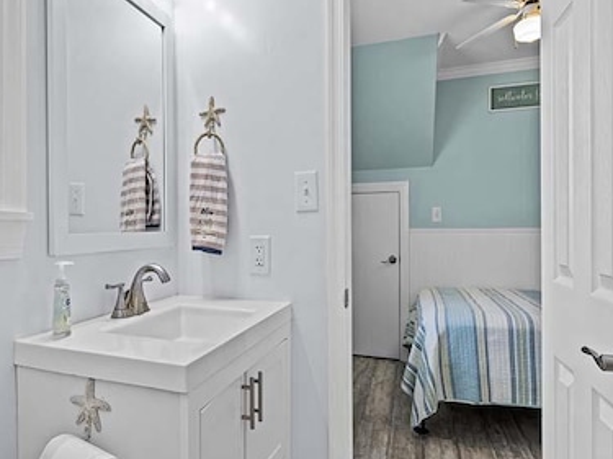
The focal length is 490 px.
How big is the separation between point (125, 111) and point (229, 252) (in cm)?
59

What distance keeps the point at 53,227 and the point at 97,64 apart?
1.77ft

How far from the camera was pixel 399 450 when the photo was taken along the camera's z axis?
8.86 feet

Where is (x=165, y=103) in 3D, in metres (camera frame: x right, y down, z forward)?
(-0.52, -0.45, 1.73)

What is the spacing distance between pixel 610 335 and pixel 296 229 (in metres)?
0.92

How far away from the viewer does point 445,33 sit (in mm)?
3807

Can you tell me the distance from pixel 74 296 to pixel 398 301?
3.84 metres

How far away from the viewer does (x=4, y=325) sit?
103 cm

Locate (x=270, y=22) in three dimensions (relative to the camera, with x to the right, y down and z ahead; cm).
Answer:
(-13, -70, 167)

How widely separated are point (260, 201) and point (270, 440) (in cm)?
77

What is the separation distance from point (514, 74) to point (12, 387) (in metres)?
4.70

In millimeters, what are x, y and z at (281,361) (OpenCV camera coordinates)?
(-85, 422, 1526)

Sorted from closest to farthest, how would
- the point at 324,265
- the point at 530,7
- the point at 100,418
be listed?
the point at 100,418 → the point at 324,265 → the point at 530,7

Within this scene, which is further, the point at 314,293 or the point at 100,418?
the point at 314,293

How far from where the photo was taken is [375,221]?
4.88 metres

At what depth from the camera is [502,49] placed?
4339 millimetres

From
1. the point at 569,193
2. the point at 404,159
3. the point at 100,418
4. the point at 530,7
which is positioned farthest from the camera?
the point at 404,159

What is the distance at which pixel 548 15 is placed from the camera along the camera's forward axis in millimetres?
1402

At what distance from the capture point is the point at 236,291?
5.58 ft

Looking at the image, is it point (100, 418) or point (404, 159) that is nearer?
point (100, 418)

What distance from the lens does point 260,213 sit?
66.1 inches

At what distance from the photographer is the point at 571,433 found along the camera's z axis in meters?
1.20

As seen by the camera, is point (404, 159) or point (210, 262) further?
point (404, 159)
